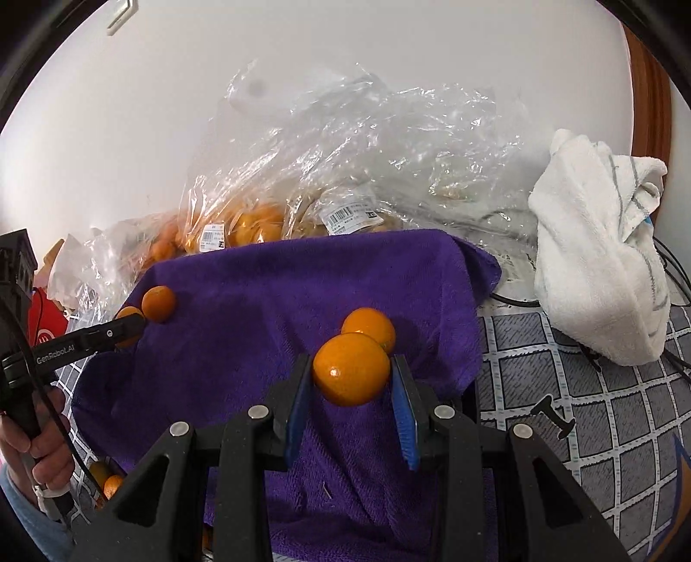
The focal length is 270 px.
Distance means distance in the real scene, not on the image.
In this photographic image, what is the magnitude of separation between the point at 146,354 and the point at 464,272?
28.5 cm

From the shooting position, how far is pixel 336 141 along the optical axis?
0.258 m

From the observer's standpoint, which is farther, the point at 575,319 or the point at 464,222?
the point at 464,222

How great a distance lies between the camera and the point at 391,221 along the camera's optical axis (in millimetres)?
225

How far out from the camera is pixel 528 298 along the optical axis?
170 millimetres

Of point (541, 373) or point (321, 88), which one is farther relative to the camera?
point (321, 88)

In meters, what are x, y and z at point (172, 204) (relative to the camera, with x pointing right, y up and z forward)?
(-0.328, 0.164, 0.388)

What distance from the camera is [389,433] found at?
4.91 inches

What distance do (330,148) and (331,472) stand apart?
29.2cm

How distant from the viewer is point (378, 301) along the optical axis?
191 mm

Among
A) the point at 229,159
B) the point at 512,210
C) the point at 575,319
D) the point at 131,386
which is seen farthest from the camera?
the point at 229,159

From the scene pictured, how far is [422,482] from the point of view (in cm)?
9.9

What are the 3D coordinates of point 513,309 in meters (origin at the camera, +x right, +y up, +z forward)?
(0.118, -0.011, 0.167)

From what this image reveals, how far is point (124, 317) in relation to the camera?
0.513 feet

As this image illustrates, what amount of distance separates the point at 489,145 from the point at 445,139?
46mm

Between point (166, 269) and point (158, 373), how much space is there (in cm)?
12.9

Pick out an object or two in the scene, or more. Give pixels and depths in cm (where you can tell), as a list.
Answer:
- white cloth [600,260]
- round orange fruit [350,374]: 10.4 cm
- grey checked tablecloth [605,411]

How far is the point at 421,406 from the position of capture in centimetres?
8.0
